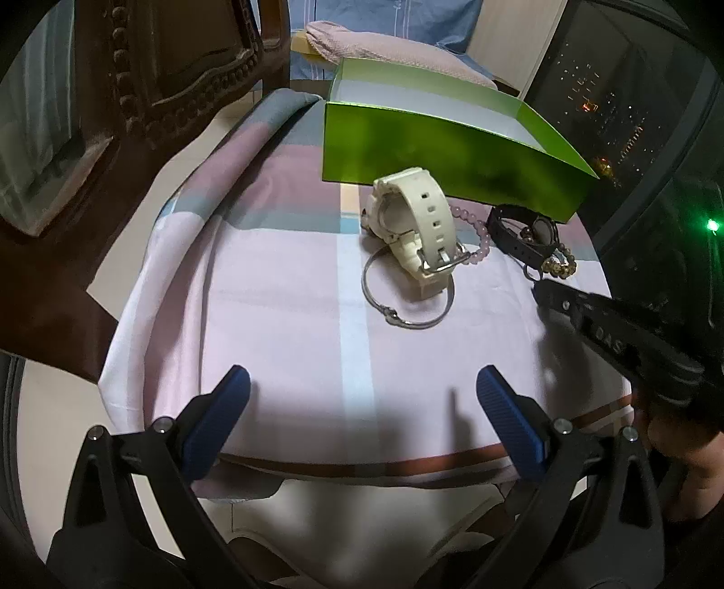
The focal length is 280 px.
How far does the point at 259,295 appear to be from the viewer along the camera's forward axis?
0.508ft

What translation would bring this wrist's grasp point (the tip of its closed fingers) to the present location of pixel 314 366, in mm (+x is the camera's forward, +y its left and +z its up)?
(8, 24, -6)

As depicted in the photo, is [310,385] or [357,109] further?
[357,109]

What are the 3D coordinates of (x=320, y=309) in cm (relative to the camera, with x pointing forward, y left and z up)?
(15.6, 2.4, -1.2)

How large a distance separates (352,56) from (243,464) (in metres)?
0.509

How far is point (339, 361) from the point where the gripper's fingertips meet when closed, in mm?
17

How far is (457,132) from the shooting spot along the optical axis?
0.177 m

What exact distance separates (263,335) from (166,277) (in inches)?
2.40

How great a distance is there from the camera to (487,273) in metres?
0.191

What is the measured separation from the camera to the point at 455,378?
14.5 centimetres

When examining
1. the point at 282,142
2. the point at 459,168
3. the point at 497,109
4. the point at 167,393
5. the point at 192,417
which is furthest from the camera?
the point at 497,109

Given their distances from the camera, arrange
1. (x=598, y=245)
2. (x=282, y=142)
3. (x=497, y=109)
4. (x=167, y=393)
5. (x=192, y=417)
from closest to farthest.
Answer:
(x=192, y=417) < (x=167, y=393) < (x=282, y=142) < (x=497, y=109) < (x=598, y=245)

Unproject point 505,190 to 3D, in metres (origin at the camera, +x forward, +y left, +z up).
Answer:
(0.222, -0.133, 0.090)

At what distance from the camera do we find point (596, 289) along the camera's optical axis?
0.205 m

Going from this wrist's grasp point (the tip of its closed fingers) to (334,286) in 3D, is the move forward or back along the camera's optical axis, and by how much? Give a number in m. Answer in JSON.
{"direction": "forward", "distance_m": 0.035}

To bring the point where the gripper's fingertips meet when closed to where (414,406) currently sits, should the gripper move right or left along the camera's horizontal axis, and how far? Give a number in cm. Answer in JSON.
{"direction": "right", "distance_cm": 2.8}

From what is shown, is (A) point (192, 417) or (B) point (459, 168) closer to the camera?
(A) point (192, 417)

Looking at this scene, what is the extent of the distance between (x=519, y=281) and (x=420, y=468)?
155 millimetres

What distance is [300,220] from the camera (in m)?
0.191

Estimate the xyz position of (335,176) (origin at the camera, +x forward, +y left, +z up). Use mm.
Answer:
(216, 22, 92)

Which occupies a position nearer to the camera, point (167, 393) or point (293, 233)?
point (167, 393)

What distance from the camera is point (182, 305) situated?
0.130m

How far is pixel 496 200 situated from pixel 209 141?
45.40 inches

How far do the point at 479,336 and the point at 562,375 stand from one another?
7.7 cm

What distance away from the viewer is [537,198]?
0.226 metres

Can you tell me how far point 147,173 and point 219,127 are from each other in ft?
3.985

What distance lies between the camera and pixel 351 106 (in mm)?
163
